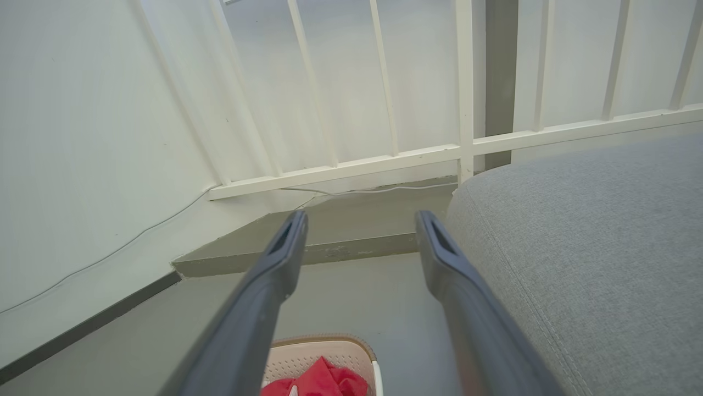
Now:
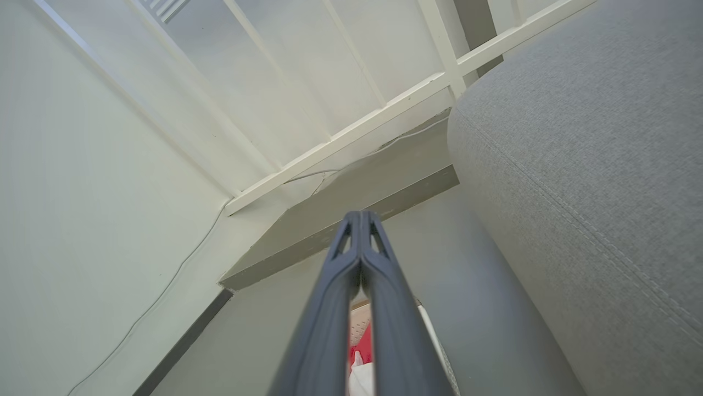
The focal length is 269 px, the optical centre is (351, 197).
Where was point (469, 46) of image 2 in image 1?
[485, 132]
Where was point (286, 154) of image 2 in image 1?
[288, 162]
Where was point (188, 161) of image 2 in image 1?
[192, 134]
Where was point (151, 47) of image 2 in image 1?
[202, 18]
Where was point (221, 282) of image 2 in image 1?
[173, 263]
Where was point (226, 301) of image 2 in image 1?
[171, 284]
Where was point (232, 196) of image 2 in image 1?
[220, 182]
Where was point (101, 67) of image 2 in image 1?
[147, 18]
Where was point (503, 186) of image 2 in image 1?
[491, 278]
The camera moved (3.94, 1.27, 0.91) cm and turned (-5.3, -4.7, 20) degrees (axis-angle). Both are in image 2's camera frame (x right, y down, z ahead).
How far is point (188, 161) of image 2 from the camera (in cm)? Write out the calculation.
Match in image 1: (192, 134)
Lens distortion: small
Without the rotation = (192, 134) rotated by (5.3, 4.7, -20) degrees = (202, 165)
Disparity in x = 202 - 188 = 14 px
Pixels from centre = 202 - 351 = -149 px
Depth = (focal length × move right - pixels from centre × move ahead) / disparity = (269 × 3.94 - (-149) × 0.91) / 14 = (1059.86 - (-135.59)) / 14 = 1195.45 / 14 = 85.4 cm
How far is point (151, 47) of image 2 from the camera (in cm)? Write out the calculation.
Match in image 1: (202, 18)
Lens distortion: too large to triangulate
Estimated depth ≈ 77.1 cm
